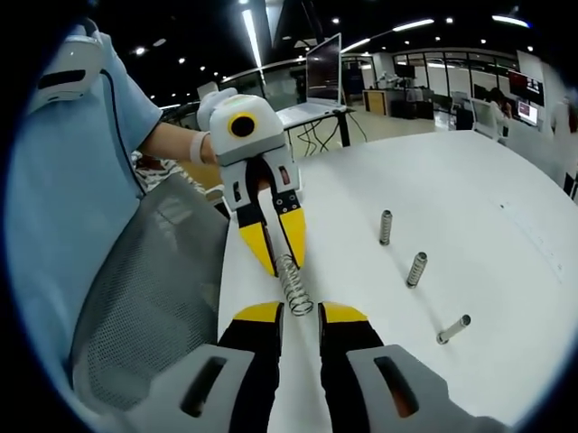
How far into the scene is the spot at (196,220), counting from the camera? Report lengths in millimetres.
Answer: Roughly 344 millimetres.
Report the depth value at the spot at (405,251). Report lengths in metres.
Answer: 0.246 metres or so.
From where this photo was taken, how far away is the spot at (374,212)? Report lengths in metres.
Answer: Looks like 0.328 metres.
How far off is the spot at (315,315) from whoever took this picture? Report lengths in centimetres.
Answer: Close to 21.1 centimetres.
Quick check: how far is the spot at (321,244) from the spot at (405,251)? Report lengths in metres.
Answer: Close to 0.132 metres.
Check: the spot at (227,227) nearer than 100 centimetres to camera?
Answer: Yes
